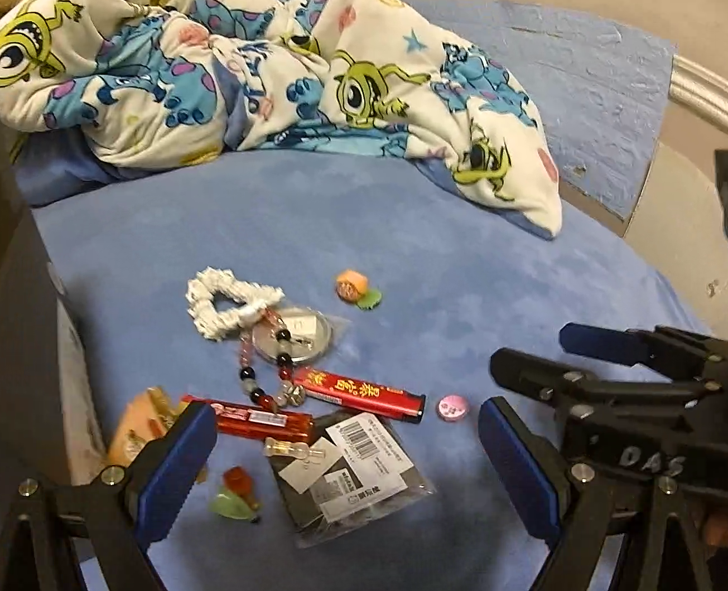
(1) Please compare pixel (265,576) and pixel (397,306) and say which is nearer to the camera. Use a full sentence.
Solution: Between pixel (397,306) and pixel (265,576), the nearer to the camera turns out to be pixel (265,576).
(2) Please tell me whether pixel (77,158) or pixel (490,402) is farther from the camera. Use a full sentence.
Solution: In terms of distance to the camera, between pixel (77,158) and pixel (490,402) the larger belongs to pixel (77,158).
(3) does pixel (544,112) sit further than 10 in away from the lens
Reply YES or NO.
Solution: YES
